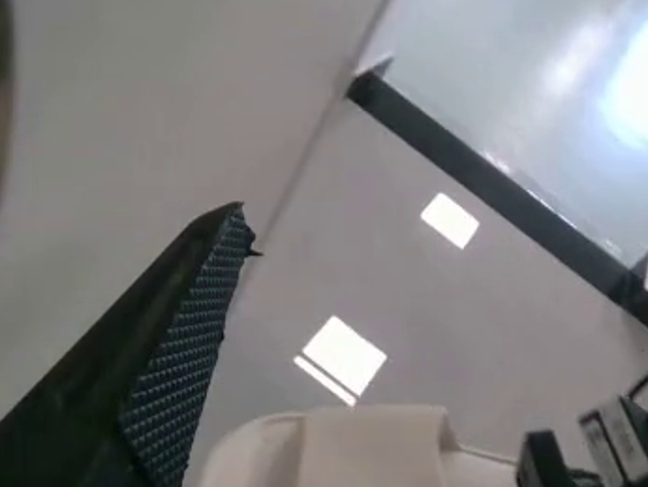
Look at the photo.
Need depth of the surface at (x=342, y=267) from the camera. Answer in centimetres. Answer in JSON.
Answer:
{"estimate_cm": 118.0}
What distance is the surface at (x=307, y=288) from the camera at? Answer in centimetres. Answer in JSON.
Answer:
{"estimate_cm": 110.2}
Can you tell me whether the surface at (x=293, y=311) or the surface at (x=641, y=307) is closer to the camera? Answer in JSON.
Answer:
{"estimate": "surface at (x=293, y=311)"}
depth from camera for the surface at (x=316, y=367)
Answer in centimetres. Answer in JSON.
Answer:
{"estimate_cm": 100.1}
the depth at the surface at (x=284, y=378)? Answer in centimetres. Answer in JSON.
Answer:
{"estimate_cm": 96.0}
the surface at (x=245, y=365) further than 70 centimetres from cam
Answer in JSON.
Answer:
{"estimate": true}
